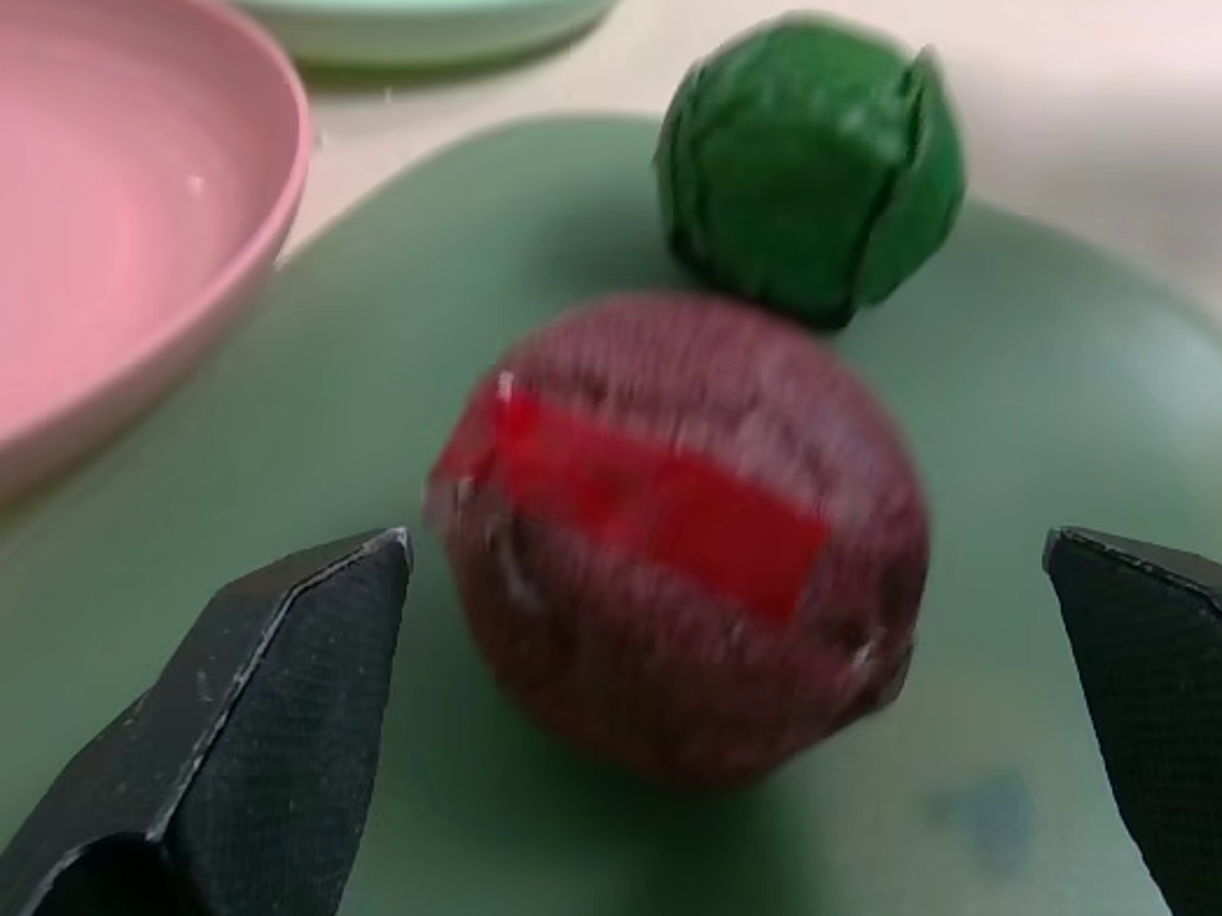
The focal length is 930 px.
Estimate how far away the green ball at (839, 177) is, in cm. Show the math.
Real span: about 5.4 cm
Endpoints: (664, 123), (956, 214)
Apparent span = sqrt((956 - 664)^2 + (214 - 123)^2) = 306 px
Depth = focal length * real span / apparent span = 930 * 5.4 / 306 = 16.4 cm
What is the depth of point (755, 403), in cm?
9.8
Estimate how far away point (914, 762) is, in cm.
12.6
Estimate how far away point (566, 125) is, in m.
0.232
